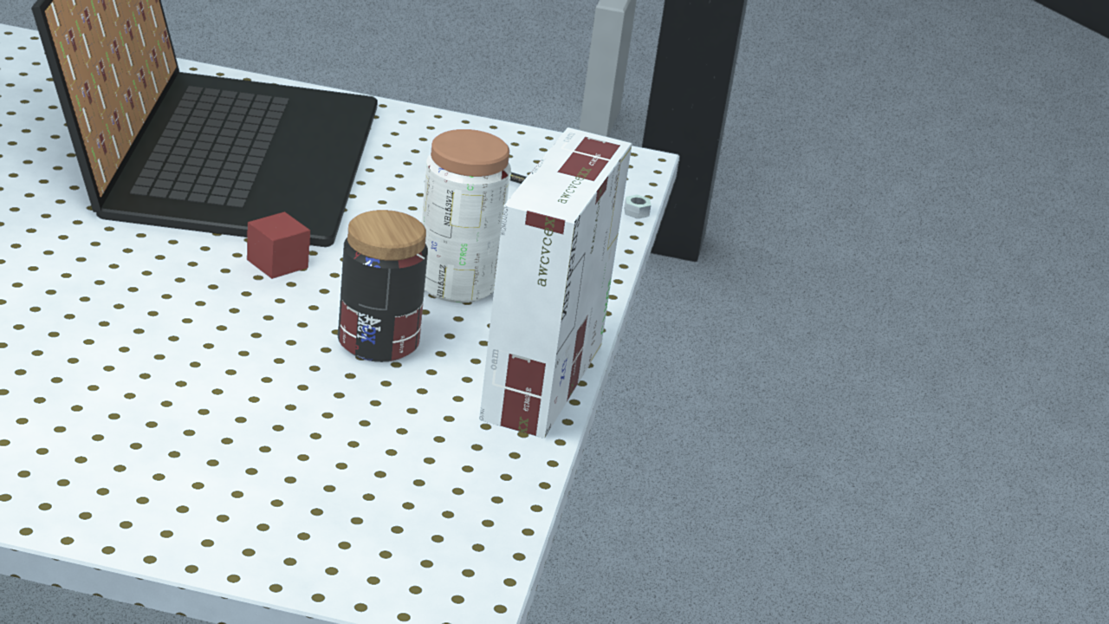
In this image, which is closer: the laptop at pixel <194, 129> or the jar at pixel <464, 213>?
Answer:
jar
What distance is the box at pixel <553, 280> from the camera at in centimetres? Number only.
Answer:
145
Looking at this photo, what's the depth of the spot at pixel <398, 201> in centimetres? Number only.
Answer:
186
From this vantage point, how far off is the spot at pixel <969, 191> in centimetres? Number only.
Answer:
357
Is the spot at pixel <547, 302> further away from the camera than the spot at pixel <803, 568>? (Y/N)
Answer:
N
